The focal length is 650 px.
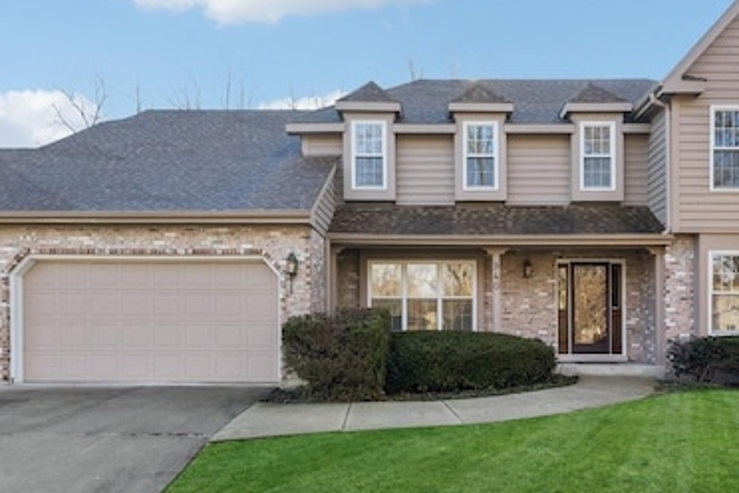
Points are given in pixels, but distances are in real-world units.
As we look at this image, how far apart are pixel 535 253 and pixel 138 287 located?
803 centimetres

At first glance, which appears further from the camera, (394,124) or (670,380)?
(394,124)

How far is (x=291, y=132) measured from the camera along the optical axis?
14497 mm

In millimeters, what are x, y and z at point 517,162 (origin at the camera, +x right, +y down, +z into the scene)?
(3259, -1816, 14343)

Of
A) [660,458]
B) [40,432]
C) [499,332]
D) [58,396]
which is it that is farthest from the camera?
[499,332]

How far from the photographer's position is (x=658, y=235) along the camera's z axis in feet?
41.0

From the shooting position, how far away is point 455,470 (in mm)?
5585

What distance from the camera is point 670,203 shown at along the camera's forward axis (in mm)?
12475

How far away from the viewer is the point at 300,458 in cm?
622

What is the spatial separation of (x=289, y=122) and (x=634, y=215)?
8074mm

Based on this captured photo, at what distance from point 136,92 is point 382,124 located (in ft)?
56.3

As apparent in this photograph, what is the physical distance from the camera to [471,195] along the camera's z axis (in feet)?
46.5

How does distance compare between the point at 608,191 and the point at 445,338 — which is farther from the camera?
the point at 608,191

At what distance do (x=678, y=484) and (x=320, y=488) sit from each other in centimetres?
285

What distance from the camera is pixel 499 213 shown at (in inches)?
548

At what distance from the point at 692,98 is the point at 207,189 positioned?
931cm

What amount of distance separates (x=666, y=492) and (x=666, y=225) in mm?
8902

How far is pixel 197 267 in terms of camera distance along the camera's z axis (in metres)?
11.7

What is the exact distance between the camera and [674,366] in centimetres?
1217

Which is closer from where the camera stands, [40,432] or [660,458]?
[660,458]

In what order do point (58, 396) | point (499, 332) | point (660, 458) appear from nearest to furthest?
point (660, 458) → point (58, 396) → point (499, 332)

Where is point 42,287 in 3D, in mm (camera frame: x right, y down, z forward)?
(-5761, 751, 11736)

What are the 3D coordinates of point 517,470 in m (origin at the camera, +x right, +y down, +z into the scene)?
(1.30, 1.95, 5.50)
